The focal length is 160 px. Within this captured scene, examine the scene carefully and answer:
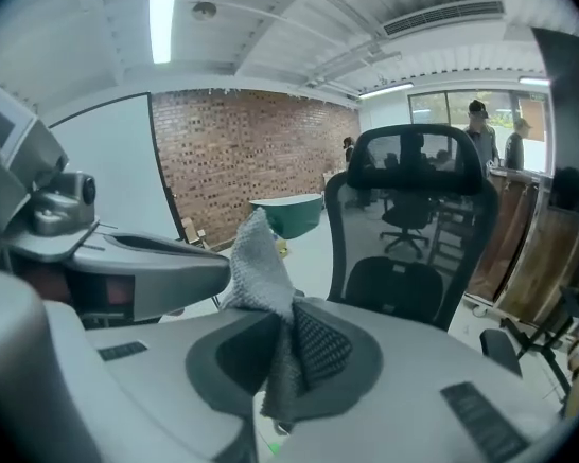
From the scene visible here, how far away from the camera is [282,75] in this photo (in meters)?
2.10

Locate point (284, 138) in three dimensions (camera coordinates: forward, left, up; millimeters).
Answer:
(2534, 83, 1628)

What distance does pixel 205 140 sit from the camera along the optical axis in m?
1.81

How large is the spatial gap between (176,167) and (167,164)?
0.421 feet

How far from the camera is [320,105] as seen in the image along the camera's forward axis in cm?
281.8

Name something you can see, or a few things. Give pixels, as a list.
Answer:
- grey knitted cloth (261, 267)

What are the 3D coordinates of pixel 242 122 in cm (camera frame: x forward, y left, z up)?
(203.0, 70.5, 161.8)

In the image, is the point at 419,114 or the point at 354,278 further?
the point at 419,114

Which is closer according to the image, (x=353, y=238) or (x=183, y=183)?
(x=353, y=238)

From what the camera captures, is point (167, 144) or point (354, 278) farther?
point (167, 144)

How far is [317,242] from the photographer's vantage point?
2202 mm

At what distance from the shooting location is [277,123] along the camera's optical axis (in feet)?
7.78

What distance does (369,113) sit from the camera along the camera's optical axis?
3.42m

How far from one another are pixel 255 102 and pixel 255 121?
328 millimetres

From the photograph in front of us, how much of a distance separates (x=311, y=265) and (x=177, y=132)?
2.33m

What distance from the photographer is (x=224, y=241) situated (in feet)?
7.74

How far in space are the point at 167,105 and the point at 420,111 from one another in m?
4.87

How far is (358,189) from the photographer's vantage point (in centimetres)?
44.7
